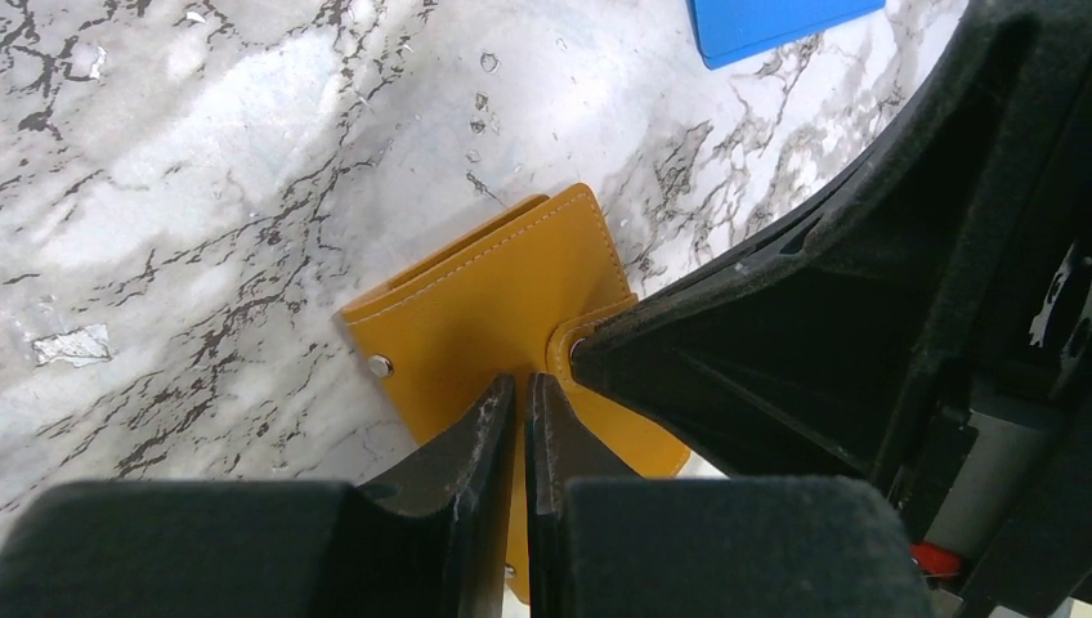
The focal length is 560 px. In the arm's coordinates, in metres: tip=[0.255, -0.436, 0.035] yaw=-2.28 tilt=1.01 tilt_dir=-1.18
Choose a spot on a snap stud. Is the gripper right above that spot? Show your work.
Snap stud: pixel (379, 366)
Going straight down, the gripper lands at: (486, 378)
Offset right in the image ≈ -0.035 m
Offset up in the image ≈ 0.007 m
Image right, in the arm's axes = (cos(yaw), sin(yaw)) = (cos(-2.28), sin(-2.28)) = (-0.651, -0.759)
Image up, in the arm's axes = (-sin(yaw), cos(yaw)) = (0.759, -0.651)
Move = offset right × image right + offset up × image up = -0.035 × (-0.651, -0.759) + 0.007 × (0.759, -0.651) = (0.028, 0.022) m
Target = tip + move = (0.255, -0.436) + (0.028, 0.022) = (0.283, -0.414) m
Distance to move = √(0.028² + 0.022²) = 0.036 m
Lined up (within 0.02 m)? 0.036 ≥ 0.02, so no
